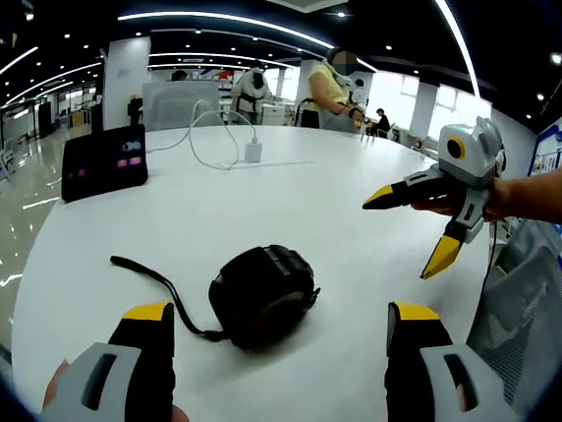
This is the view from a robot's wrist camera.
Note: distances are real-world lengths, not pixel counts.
How far apart, point to point, are point column 378, row 65 and point column 368, row 254? Roughly is fine.
Approx. 702 cm.
How far apart, point to point, are point column 353, row 353 and point column 203, row 345? Roughly is fine.
Approx. 15 cm.
How far apart, point to point, are point column 379, row 86 and point column 247, row 85? Roughly is fine.
Approx. 496 cm.
quick check: point column 203, row 345 or point column 379, row 86 closer to cam?
Point column 203, row 345.
Point column 353, row 353 — depth? Roughly is fine.
Approx. 16 cm.
